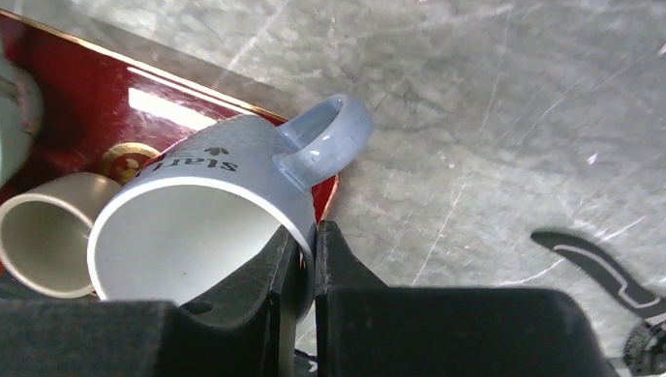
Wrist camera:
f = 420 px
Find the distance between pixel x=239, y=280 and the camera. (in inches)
3.5 in

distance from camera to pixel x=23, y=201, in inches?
8.7 in

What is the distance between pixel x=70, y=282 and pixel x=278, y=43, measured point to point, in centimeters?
18.7 cm

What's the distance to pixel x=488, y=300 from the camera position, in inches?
1.3 in

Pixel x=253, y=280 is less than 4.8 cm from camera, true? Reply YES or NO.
NO

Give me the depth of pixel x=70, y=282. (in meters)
0.248 m

